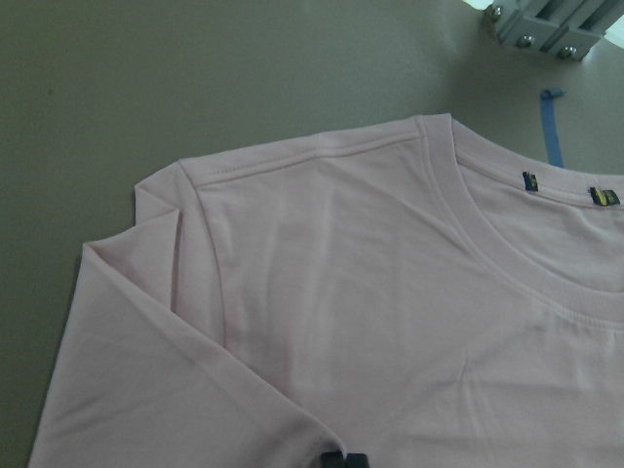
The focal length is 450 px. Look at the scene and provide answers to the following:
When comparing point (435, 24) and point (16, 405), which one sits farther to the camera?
point (435, 24)

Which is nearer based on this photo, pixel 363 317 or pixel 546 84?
pixel 363 317

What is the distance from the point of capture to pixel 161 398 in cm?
17.4

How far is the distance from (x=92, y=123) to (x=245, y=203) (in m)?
0.080

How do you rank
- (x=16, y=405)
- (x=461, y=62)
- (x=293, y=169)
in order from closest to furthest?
(x=16, y=405)
(x=293, y=169)
(x=461, y=62)

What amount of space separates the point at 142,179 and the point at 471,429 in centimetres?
18.5

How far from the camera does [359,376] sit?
19.8 centimetres

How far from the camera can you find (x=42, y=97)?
0.209 metres

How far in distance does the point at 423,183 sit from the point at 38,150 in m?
0.186

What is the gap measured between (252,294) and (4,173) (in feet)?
0.385

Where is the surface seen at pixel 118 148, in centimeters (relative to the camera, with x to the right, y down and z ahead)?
(-8.9, -4.1, 20.9)

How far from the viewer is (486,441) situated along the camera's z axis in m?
0.201

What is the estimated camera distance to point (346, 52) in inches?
10.41

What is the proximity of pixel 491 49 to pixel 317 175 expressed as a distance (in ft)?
0.525

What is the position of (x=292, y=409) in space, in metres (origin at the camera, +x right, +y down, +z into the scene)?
(-0.008, 0.067, 0.175)

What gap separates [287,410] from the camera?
17.5cm

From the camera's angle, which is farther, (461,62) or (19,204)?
(461,62)

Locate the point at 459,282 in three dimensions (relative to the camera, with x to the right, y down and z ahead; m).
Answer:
(0.074, 0.023, 0.228)

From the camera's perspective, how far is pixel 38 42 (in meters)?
0.218

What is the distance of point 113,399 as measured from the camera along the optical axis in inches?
6.75

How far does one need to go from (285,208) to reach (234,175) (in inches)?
1.15

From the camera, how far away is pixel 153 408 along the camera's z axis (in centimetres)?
17.3

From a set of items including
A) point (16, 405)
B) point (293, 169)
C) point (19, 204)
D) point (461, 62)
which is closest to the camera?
point (16, 405)
